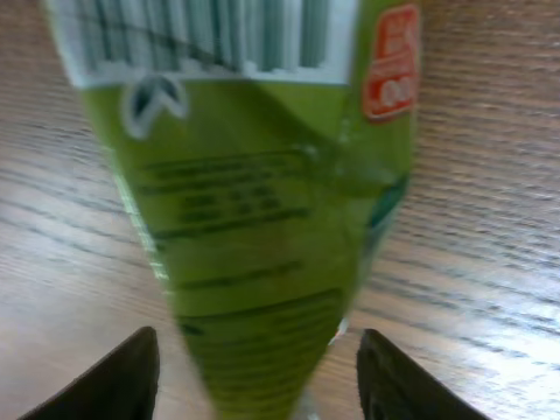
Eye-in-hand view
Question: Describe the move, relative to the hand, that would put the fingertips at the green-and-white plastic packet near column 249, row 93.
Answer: Left by 0.2 centimetres / up by 5.9 centimetres / forward by 1.7 centimetres.

